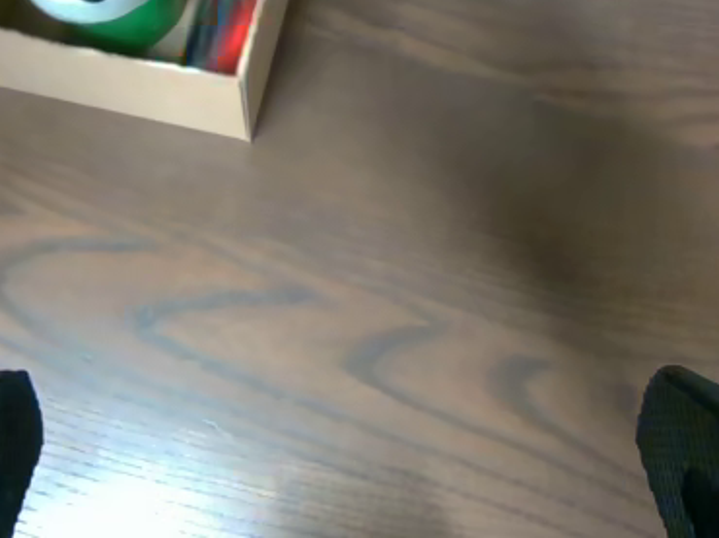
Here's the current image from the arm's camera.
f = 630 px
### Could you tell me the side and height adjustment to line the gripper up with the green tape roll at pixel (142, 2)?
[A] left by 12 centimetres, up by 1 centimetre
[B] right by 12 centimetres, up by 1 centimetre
A

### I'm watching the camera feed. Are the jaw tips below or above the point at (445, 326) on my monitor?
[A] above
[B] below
B

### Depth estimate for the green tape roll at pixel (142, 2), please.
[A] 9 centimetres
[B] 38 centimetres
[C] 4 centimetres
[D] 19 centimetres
B

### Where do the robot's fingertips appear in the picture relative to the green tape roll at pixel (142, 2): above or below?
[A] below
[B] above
A

